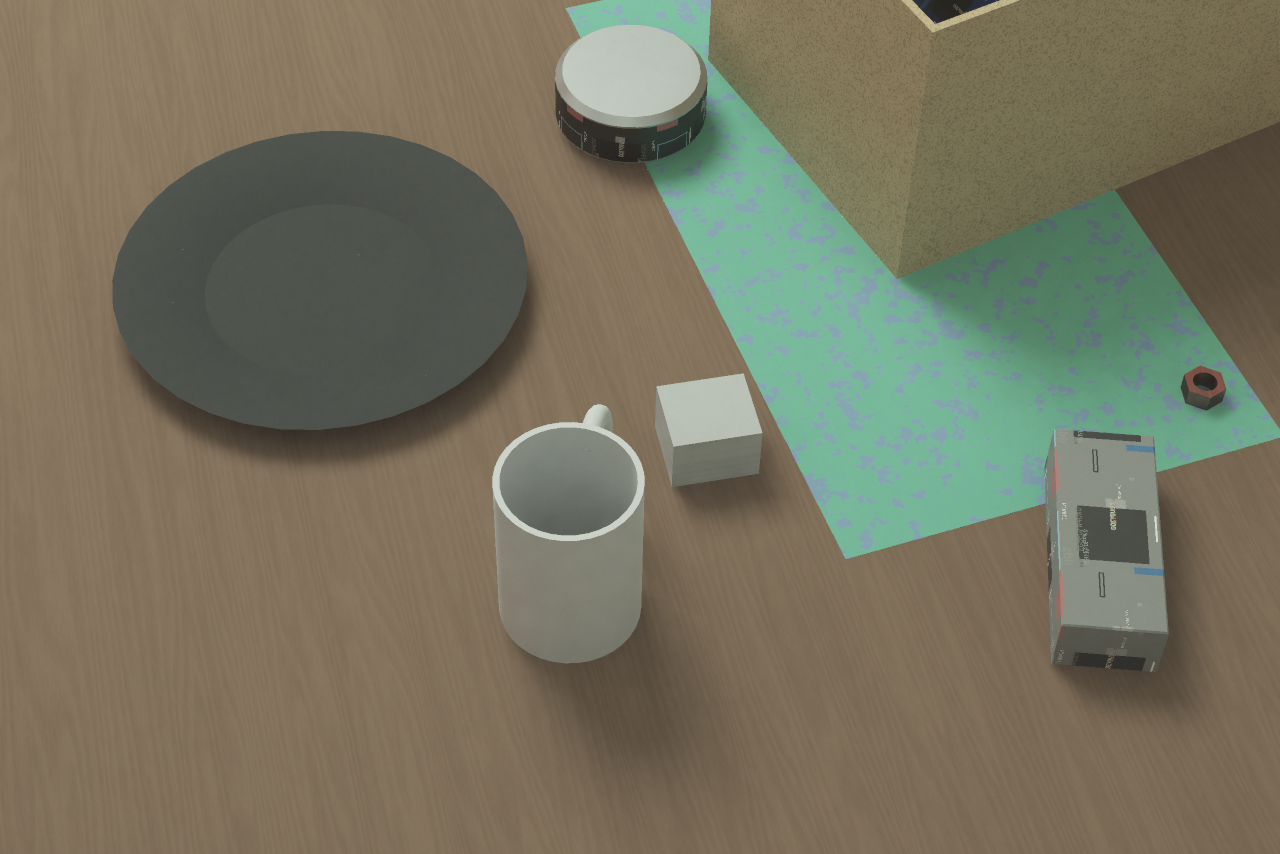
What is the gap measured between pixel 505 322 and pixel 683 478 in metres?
0.131

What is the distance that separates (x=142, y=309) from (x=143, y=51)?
8.62 inches

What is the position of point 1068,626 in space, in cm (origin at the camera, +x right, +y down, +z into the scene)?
(19.5, 9.1, 104.8)

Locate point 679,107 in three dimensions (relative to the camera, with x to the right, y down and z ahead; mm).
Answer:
(22, -175, 1264)

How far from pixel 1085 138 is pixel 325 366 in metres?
0.419

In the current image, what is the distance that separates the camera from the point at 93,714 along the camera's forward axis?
104.7 centimetres

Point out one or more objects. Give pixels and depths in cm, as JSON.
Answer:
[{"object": "mug", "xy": [569, 574], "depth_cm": 101.6}, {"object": "block", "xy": [708, 430], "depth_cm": 111.9}]

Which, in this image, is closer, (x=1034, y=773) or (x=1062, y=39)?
(x=1034, y=773)

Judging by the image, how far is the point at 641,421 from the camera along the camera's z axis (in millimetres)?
1164

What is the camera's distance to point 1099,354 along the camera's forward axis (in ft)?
3.929

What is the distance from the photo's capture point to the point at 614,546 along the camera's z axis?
1.011 meters

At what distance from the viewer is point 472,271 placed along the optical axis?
121.5 centimetres

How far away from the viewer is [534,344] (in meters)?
1.196

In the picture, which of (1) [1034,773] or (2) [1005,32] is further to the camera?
(2) [1005,32]

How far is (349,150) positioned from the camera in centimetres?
126.8

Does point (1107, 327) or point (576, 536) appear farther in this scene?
point (1107, 327)

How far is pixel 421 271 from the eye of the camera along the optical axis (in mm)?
1223

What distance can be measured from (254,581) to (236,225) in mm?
235
